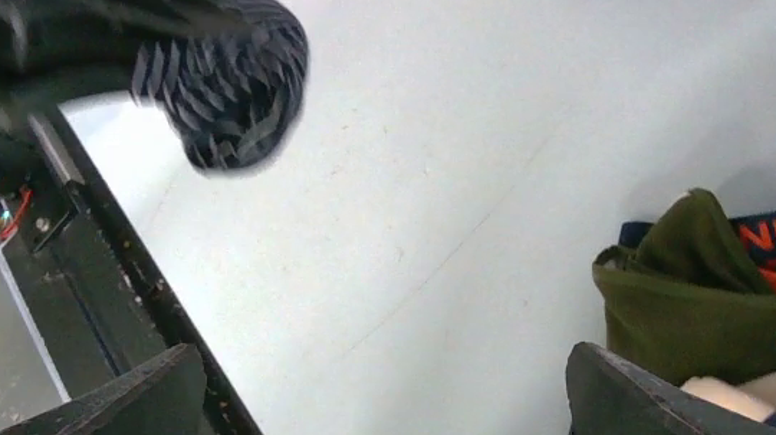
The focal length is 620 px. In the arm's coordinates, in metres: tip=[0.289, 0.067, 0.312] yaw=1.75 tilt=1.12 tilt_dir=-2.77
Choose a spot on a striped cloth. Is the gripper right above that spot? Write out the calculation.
Striped cloth: at (220, 81)
Where the gripper would land: (550, 392)
Error right in the picture ~ -0.095 m
Error up in the picture ~ 0.120 m
Picture right, in the arm's axes = (cos(yaw), sin(yaw)) = (cos(1.75), sin(1.75)) = (-0.178, 0.984)
Picture up, in the arm's axes = (-sin(yaw), cos(yaw)) = (-0.984, -0.178)
Move = error right * picture right + error up * picture up = -0.095 * (-0.178, 0.984) + 0.120 * (-0.984, -0.178) = (-0.101, -0.115) m
Goal = tip + move = (0.289, 0.067) + (-0.101, -0.115) = (0.188, -0.048) m
Distance to move = sqrt((-0.101)**2 + (-0.115)**2) = 0.153 m
Lined up (within 0.02 m)? 0.153 >= 0.02, so no
